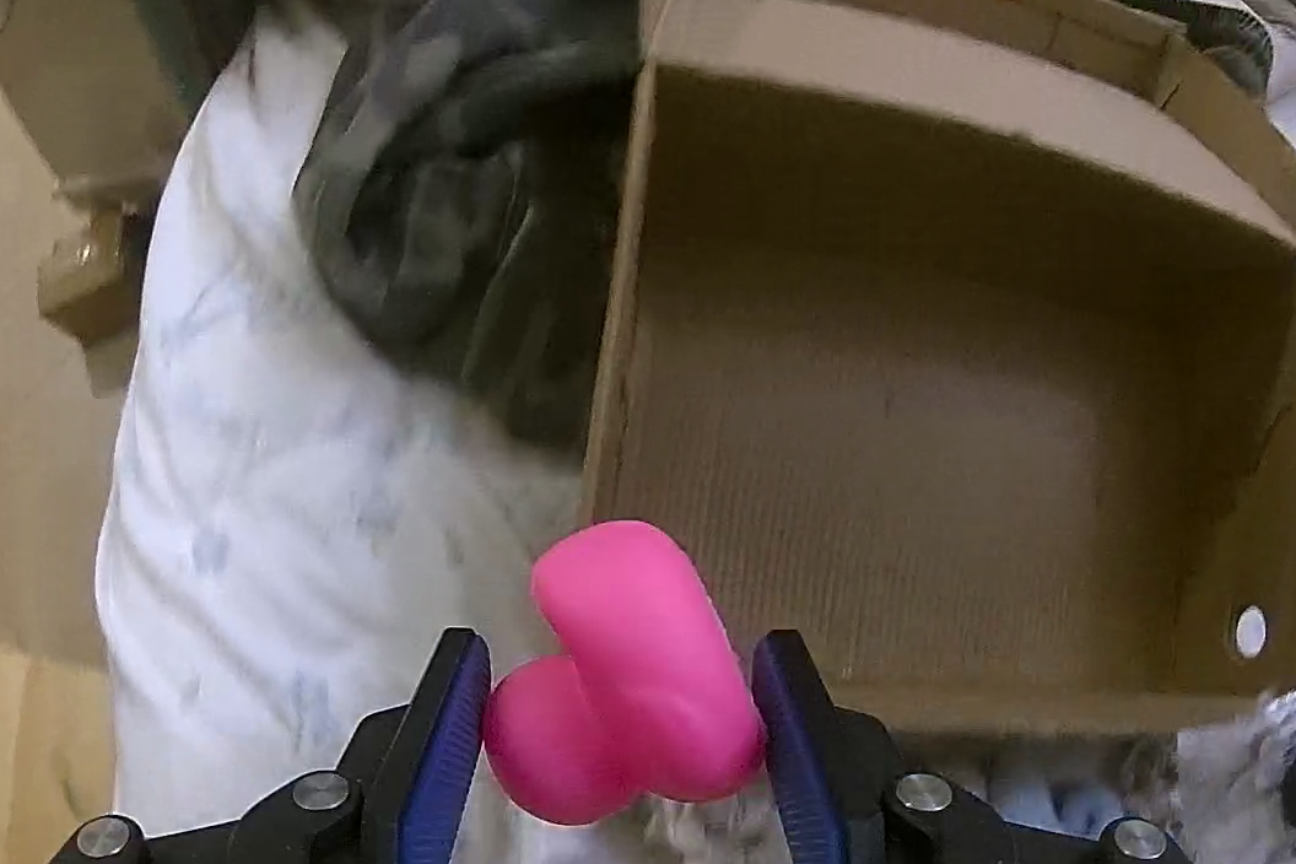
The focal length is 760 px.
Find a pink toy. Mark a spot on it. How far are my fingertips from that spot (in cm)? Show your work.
Where the fingertips would meet: at (619, 646), depth ≈ 13.1 cm
Pink toy: at (644, 707), depth ≈ 9.4 cm
Forward = object depth − fingertip depth = 9.4 − 13.1 = -3.7 cm
Right of the fingertips ≈ 0.3 cm
Down from the fingertips ≈ -0.1 cm
Straight-line distance = √(forward² + right² + down²) = √((-3.7)² + 0.3² + (-0.1)²) = 3.7 cm
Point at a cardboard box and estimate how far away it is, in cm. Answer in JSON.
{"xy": [92, 275], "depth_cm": 77.2}
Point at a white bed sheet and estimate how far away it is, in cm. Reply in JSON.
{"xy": [311, 513], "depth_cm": 28.2}
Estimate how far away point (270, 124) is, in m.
0.38
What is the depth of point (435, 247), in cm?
29.2
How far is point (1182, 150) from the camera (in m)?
0.26
